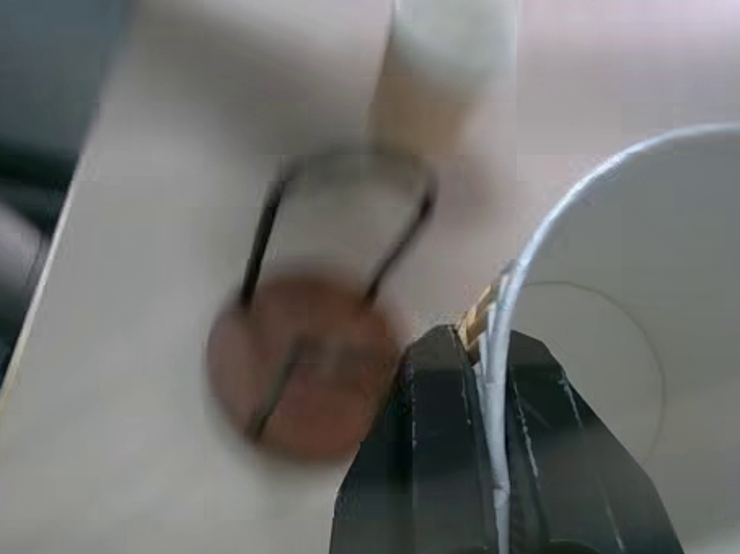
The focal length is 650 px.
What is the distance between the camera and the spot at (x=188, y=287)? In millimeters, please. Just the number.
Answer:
329
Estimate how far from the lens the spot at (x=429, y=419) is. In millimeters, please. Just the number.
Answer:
67
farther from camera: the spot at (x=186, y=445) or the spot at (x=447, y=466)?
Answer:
spot at (x=186, y=445)
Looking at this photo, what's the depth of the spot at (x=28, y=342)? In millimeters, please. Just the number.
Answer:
298
